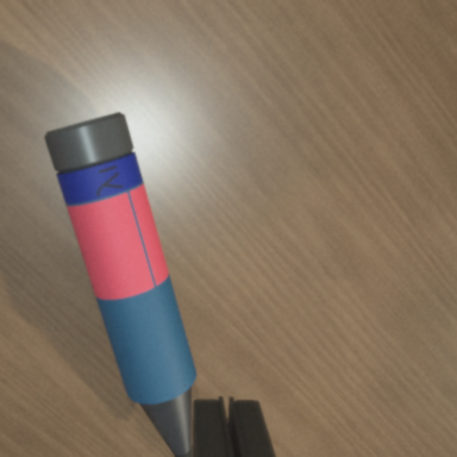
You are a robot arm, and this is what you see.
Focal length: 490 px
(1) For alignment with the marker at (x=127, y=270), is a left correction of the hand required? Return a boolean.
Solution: True
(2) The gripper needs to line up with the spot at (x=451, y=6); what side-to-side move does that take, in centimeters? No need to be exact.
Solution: My estimate is 6cm right.
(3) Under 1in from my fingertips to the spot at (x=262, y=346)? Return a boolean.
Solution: False
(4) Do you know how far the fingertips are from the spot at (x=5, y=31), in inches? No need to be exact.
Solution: Something like 4in.
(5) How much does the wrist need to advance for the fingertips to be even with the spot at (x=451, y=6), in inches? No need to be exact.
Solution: 2in ahead.
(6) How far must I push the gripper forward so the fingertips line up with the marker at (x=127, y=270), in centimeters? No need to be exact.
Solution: Approx. 3cm.
